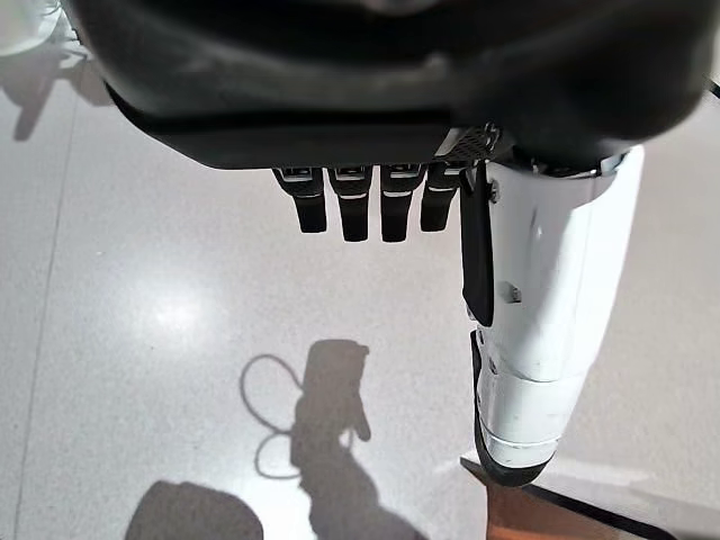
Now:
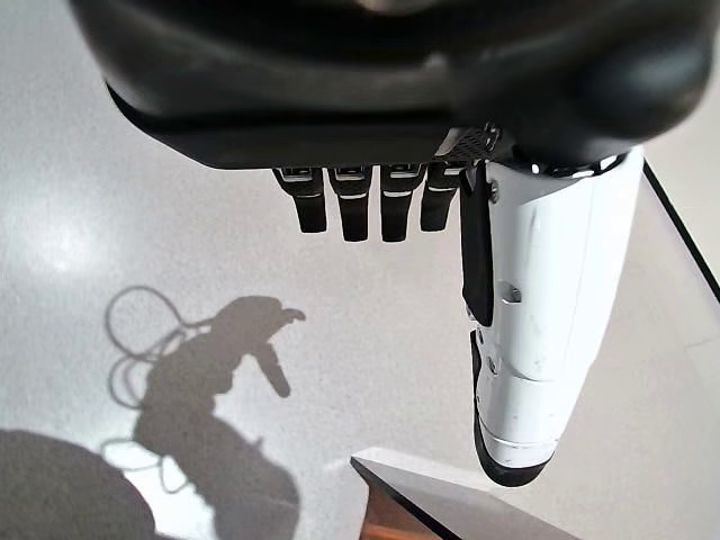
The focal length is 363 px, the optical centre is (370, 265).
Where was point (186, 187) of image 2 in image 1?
[265, 231]
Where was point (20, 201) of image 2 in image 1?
[145, 269]
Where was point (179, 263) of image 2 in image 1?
[270, 296]
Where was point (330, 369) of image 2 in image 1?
[421, 372]
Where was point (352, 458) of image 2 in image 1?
[462, 459]
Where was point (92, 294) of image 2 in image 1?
[207, 332]
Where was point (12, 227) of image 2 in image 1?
[142, 290]
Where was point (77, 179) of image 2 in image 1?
[182, 243]
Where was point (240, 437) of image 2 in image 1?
[348, 444]
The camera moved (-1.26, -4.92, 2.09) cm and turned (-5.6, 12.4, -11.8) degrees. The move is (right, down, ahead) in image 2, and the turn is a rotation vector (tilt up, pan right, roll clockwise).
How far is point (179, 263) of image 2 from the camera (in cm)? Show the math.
In image 1: (270, 296)
Lens distortion: small
With the camera's turn undone = (270, 296) rotated by (5.6, -12.4, 11.8) degrees = (178, 230)
Disparity in y = 230 - 263 = -33 px
Pixels from centre = 230 - 265 = -35 px
Depth = (focal length × move down - pixels from centre × move ahead) / disparity = (363 × (-4.92) - (-35) × 2.09) / (-33) = (-1785.96 - (-73.15)) / (-33) = -1712.81 / (-33) = 51.9 cm
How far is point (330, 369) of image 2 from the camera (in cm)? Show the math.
In image 1: (421, 372)
Lens distortion: small
With the camera's turn undone = (421, 372) rotated by (5.6, -12.4, 11.8) degrees = (323, 334)
Disparity in y = 334 - 369 = -35 px
Pixels from centre = 334 - 265 = 69 px
Depth = (focal length × move down - pixels from centre × move ahead) / disparity = (363 × (-4.92) - 69 × 2.09) / (-35) = (-1785.96 - 144.21) / (-35) = -1930.17 / (-35) = 55.1 cm
